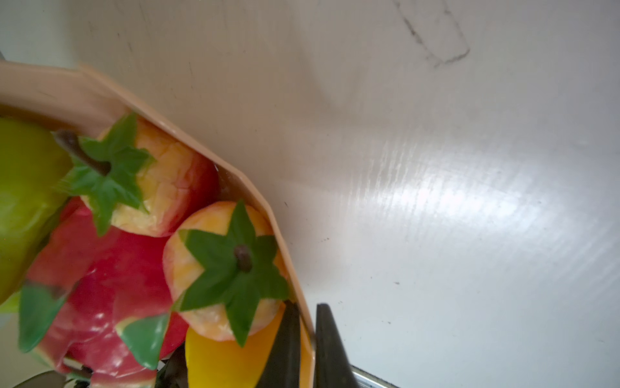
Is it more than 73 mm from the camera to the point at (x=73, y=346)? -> yes
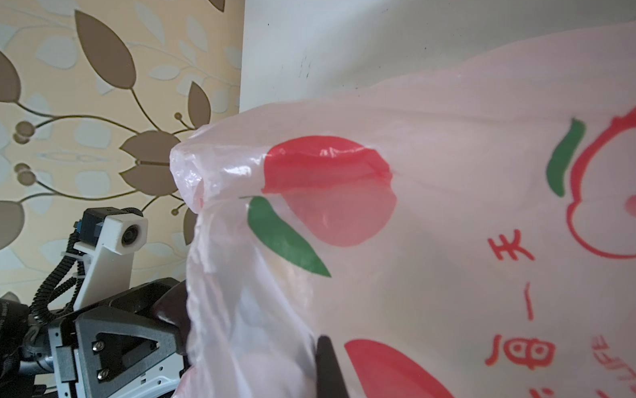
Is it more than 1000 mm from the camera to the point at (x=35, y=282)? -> no
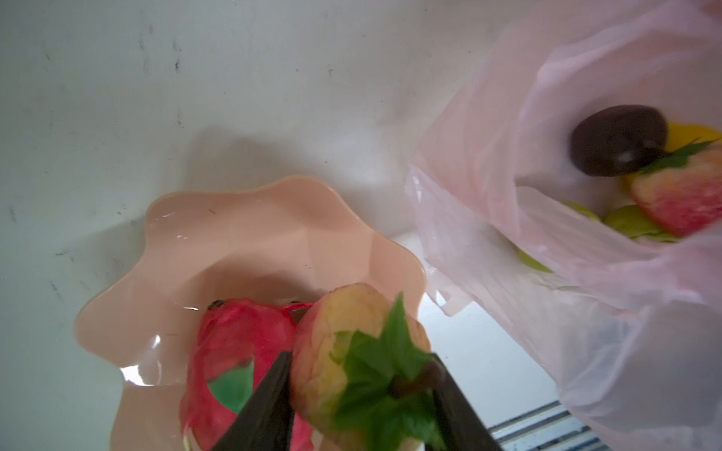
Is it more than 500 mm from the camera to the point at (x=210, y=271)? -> no
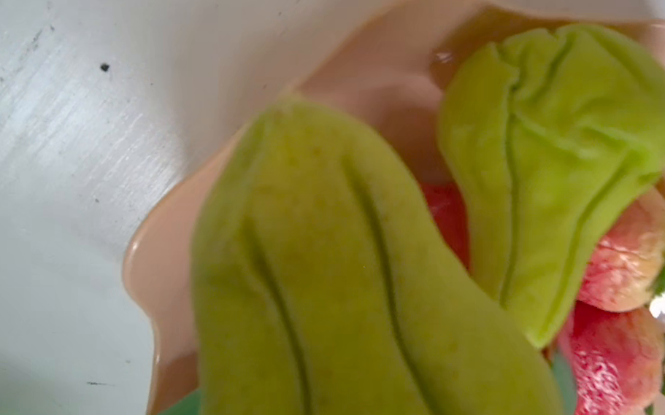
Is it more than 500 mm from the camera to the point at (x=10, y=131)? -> no
